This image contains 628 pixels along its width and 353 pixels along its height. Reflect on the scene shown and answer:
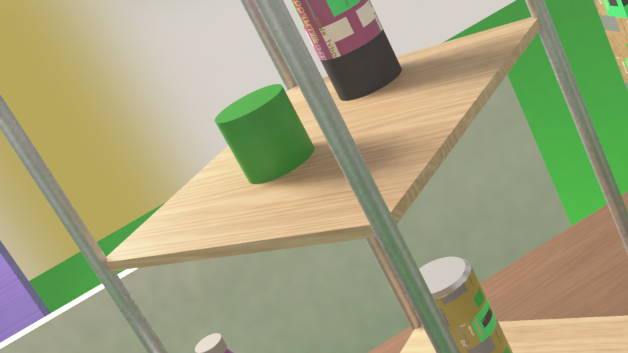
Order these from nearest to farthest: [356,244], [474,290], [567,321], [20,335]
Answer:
[474,290] → [567,321] → [20,335] → [356,244]

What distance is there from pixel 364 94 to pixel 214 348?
309mm

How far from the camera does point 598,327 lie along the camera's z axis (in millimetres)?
831

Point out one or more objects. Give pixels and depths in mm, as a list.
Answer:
- cylinder (265, 134): 639 mm

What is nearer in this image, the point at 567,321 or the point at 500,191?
the point at 567,321

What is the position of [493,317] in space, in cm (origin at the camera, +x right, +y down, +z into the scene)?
(16.7, 13.2, 81.0)

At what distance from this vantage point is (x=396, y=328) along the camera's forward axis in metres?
1.339

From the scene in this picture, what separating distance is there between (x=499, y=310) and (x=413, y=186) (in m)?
0.465

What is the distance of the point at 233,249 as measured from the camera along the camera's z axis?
57.9 centimetres

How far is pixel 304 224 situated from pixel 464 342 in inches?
12.16

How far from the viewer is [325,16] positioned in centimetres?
70.7

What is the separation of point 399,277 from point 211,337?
0.422 metres

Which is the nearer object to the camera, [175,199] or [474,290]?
[175,199]

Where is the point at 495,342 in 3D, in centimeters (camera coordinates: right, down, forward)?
(16.9, 15.4, 80.7)

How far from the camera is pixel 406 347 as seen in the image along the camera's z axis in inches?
37.51

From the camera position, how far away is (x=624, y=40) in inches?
96.48

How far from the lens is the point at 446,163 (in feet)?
4.257

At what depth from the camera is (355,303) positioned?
4.300 feet
